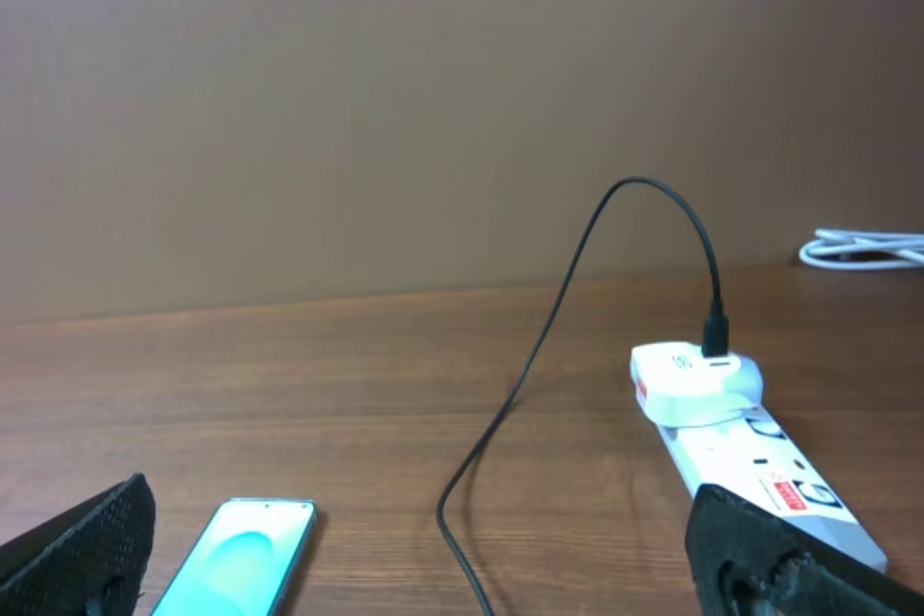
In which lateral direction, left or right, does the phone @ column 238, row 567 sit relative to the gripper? left
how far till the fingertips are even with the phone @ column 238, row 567 14.8 cm
